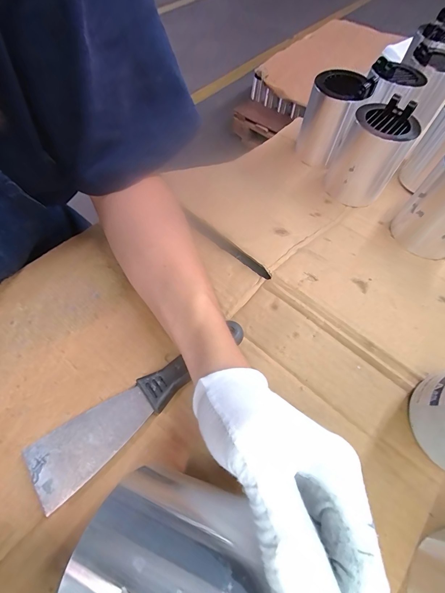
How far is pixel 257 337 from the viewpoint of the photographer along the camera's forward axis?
0.27 m

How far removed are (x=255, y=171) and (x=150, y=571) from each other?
0.49m

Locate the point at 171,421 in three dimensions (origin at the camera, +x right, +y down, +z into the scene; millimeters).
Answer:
(-41, 103, 231)

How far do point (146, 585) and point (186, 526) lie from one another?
27 millimetres

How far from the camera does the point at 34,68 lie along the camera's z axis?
0.18m

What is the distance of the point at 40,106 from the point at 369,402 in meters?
0.34

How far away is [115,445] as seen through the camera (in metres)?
0.21

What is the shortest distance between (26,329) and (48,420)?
9.0 centimetres

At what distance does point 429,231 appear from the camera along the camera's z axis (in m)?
0.38

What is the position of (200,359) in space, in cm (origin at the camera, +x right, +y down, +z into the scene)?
(-1.5, 4.3, 19.4)

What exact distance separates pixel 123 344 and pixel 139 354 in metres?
0.02

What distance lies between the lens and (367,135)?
1.341ft

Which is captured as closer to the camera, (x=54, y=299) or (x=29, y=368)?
(x=29, y=368)

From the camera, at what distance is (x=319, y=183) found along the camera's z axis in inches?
18.65

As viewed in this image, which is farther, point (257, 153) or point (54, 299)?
point (257, 153)

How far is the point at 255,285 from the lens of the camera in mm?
291

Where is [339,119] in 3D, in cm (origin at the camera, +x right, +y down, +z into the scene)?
(17.9, -27.3, 43.3)

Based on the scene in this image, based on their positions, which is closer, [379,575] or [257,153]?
[379,575]

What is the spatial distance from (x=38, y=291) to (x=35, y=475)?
16.7cm

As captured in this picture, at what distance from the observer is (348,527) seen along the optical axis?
0.11 m

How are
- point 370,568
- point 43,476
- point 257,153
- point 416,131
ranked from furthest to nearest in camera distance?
point 257,153 > point 416,131 > point 43,476 > point 370,568

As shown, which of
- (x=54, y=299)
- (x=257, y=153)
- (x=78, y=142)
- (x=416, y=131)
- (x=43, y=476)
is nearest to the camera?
(x=43, y=476)

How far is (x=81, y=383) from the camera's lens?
242mm
